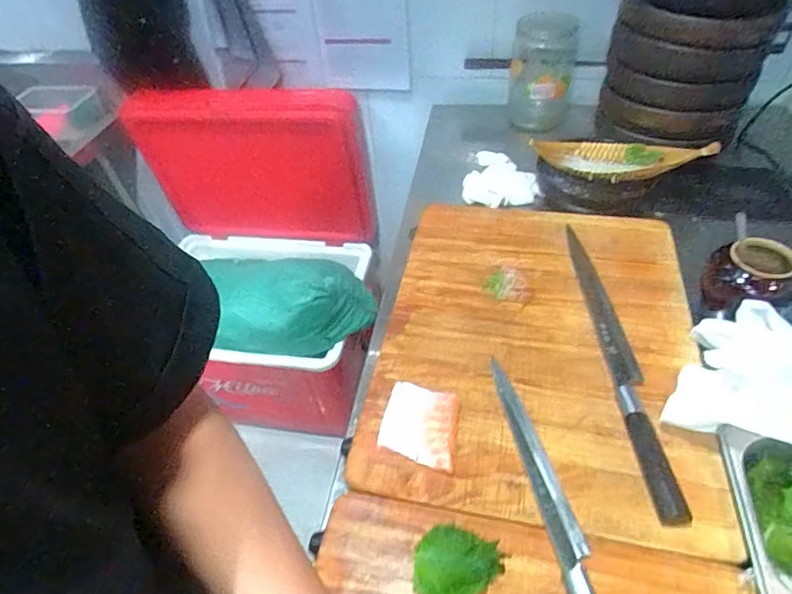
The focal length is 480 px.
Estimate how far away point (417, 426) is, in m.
0.522
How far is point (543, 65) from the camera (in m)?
0.979
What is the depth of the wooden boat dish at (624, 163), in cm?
81.9
